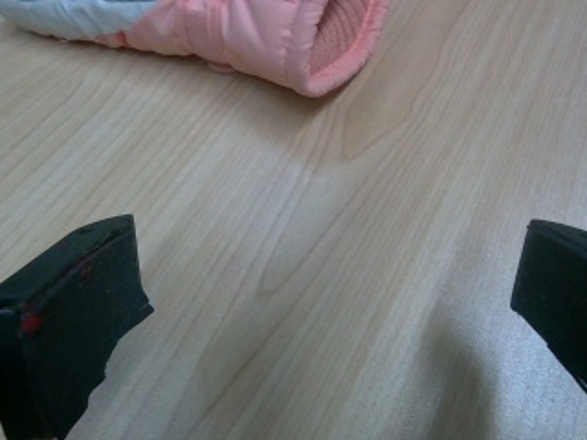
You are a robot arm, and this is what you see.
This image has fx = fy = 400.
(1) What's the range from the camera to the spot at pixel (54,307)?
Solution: 6.2cm.
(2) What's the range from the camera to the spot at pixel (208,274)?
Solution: 12.8cm.
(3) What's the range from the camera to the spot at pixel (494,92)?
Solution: 15.7cm.
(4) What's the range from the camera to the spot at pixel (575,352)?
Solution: 7.5cm.
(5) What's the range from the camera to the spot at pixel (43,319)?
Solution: 6.0cm.
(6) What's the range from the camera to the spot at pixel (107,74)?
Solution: 18.4cm.
